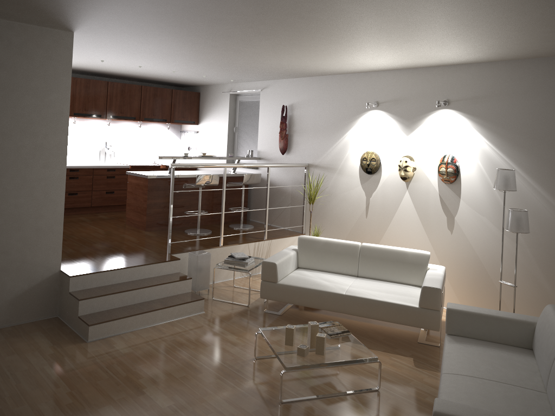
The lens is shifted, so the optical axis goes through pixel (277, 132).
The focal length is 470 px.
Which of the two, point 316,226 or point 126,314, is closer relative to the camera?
point 126,314

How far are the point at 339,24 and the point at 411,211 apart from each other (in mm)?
2921

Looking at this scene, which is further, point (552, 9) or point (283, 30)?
point (283, 30)

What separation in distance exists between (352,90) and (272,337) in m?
3.69

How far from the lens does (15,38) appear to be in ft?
14.3

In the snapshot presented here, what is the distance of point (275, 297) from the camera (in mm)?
4840

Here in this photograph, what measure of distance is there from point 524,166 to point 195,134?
6.09 metres

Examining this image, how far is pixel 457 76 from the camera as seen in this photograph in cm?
545

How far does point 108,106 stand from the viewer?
801 centimetres

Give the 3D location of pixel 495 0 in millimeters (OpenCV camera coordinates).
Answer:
(1393, -843, 3031)

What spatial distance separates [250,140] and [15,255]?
14.8ft

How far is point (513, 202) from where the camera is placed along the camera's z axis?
16.2 ft

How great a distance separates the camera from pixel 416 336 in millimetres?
4593

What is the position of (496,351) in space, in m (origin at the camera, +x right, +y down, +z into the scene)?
(1.57, 1.57, 3.41)

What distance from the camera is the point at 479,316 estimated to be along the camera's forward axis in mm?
3660

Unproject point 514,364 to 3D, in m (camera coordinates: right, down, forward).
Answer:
(1.60, 1.57, 3.20)

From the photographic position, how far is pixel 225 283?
19.5ft

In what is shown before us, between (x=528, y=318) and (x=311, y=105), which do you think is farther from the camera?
(x=311, y=105)

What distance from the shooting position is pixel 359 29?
3995 millimetres

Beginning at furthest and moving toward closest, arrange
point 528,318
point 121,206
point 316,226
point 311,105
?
point 121,206
point 311,105
point 316,226
point 528,318

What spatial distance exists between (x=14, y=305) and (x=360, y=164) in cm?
422

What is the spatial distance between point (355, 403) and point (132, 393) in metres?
1.58

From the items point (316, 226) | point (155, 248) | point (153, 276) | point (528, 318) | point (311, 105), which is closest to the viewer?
point (528, 318)
